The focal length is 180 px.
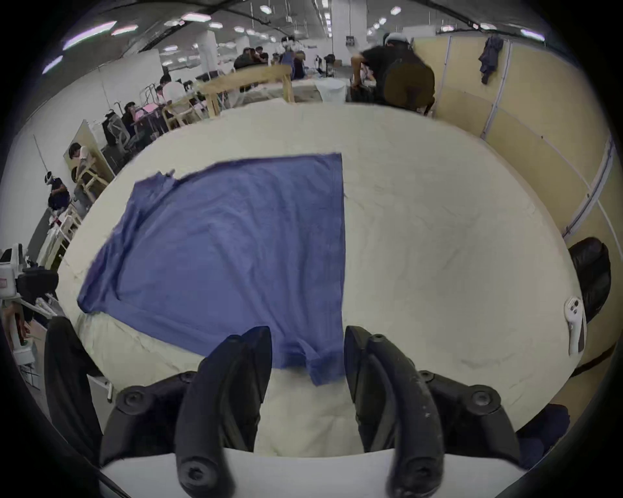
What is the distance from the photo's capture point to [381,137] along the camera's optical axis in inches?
17.15

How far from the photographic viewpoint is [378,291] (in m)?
0.198

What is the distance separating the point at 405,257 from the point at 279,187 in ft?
0.764

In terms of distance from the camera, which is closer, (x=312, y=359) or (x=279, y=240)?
(x=312, y=359)

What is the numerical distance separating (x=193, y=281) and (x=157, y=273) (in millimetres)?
83

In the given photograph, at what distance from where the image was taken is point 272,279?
8.30 inches

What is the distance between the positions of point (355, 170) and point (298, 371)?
1.123ft

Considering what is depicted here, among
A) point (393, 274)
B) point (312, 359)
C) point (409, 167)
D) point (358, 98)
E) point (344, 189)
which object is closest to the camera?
point (312, 359)

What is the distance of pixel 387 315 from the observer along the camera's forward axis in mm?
182

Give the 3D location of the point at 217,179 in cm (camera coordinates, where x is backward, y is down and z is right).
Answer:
(-34.9, -15.4, -20.6)

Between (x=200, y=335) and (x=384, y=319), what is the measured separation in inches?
8.23

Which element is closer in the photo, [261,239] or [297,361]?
[297,361]

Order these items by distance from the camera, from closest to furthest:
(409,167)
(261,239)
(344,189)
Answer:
1. (261,239)
2. (344,189)
3. (409,167)

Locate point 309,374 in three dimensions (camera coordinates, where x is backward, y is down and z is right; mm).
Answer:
(-155, 123, -3)

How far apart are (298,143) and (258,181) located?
178mm

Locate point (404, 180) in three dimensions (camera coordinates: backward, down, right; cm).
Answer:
(-31.1, -13.4, 17.9)

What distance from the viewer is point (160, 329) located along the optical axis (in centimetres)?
17.3

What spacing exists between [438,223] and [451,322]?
0.158 metres

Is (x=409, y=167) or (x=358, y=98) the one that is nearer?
(x=409, y=167)

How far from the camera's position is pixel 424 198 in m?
0.282

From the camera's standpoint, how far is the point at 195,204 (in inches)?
12.12

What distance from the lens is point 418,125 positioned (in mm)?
547

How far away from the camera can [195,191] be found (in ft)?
1.094
